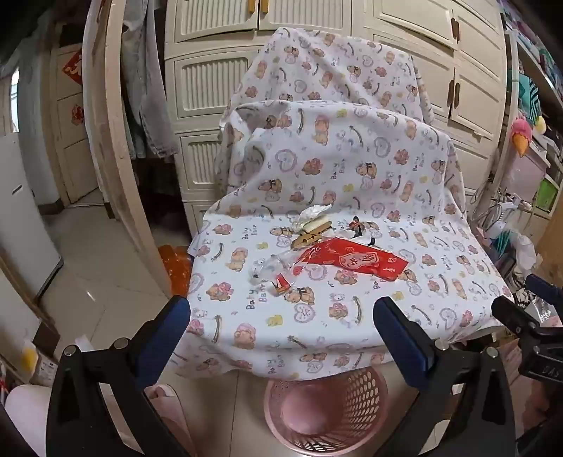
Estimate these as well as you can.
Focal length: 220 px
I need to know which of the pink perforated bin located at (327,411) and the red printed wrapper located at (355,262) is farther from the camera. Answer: pink perforated bin
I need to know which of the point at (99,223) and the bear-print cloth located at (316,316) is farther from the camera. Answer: point at (99,223)
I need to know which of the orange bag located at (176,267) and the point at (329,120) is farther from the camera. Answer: orange bag located at (176,267)
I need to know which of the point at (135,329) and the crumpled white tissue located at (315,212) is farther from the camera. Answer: point at (135,329)
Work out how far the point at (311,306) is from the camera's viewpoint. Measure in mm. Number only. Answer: 246
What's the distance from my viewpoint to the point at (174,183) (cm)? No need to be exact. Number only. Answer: 102
